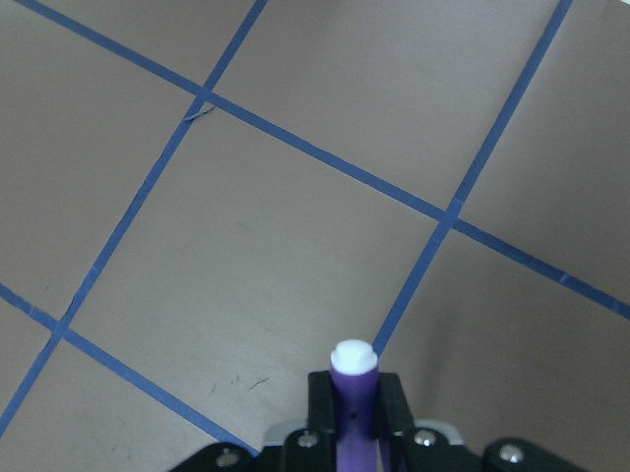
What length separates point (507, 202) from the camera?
14.69 inches

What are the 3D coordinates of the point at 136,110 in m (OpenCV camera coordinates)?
(-0.165, -0.116, 0.415)

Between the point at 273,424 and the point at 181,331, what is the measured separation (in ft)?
0.348

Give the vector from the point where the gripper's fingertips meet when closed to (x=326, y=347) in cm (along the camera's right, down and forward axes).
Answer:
(-0.5, 3.1, 20.8)

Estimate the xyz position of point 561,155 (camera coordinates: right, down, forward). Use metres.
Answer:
(0.201, -0.068, 0.375)

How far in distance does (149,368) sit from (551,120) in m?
0.393

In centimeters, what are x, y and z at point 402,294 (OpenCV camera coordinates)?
(6.8, 4.6, 36.9)

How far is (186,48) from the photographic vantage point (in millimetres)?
421

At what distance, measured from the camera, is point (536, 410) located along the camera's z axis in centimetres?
34.7

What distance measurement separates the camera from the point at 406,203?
380 millimetres

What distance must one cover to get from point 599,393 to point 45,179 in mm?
495

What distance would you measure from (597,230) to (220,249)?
307 mm

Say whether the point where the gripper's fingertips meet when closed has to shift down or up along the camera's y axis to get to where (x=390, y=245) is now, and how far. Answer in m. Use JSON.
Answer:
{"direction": "up", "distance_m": 0.051}

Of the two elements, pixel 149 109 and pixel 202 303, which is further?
pixel 149 109

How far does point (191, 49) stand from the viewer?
0.420 meters

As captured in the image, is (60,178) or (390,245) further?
(60,178)

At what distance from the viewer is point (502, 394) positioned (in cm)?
35.1

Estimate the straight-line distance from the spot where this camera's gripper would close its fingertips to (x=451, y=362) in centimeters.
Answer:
22.2

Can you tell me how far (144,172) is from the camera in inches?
15.96

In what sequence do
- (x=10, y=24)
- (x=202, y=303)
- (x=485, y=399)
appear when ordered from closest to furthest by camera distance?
1. (x=485, y=399)
2. (x=202, y=303)
3. (x=10, y=24)

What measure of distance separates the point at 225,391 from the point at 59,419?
14.3cm

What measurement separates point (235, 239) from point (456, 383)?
0.697 ft

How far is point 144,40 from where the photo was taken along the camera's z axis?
0.426 metres

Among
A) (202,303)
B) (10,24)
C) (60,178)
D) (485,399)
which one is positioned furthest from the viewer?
(10,24)

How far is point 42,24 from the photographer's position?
438 millimetres

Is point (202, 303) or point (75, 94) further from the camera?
point (75, 94)

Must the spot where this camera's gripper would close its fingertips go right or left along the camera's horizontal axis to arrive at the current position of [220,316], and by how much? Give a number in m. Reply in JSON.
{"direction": "left", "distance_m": 0.093}
